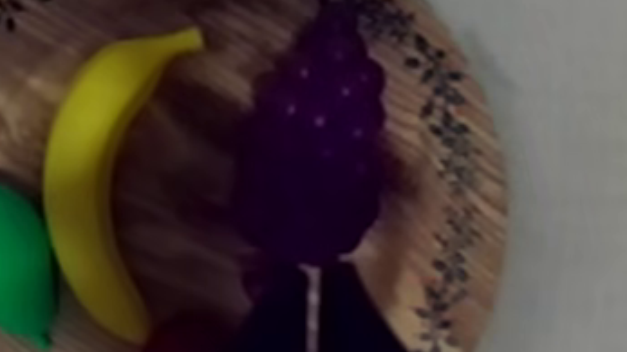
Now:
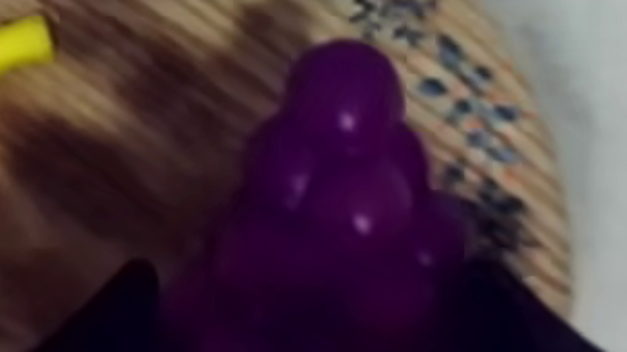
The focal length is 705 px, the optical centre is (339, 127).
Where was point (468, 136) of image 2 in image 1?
[434, 89]
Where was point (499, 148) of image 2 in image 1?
[452, 96]
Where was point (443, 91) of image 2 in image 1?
[419, 64]
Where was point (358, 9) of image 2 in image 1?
[369, 22]
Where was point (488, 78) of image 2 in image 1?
[443, 56]
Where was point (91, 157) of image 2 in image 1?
[221, 108]
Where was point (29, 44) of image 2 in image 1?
[190, 41]
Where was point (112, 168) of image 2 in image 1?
[234, 114]
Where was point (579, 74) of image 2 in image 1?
[503, 58]
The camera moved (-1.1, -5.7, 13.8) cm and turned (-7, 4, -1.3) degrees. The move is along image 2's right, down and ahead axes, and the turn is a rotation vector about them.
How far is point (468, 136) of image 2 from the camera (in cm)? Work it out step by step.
Same point in image 1: (434, 89)
Lens distortion: small
Without the rotation = (434, 89) rotated by (7, -4, 1.3) degrees = (387, 4)
Parallax in y = 4 - 136 = -132 px
Pixels from centre = 4 - 127 = -123 px
Depth = (focal length · move down - pixels from centre · move ahead) / parallax = (705 · (-5.7) - (-123) · 13.8) / (-132) = (-4018.5 - (-1697.4)) / (-132) = -2321.1 / (-132) = 17.6 cm
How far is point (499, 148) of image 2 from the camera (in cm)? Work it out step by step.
Same point in image 1: (452, 96)
Lens distortion: small
Without the rotation = (452, 96) rotated by (7, -4, 1.3) degrees = (405, 11)
Parallax in y = 11 - 148 = -137 px
Pixels from centre = 11 - 127 = -116 px
Depth = (focal length · move down - pixels from centre · move ahead) / parallax = (705 · (-5.7) - (-116) · 13.8) / (-137) = (-4018.5 - (-1600.8)) / (-137) = -2417.7 / (-137) = 17.6 cm
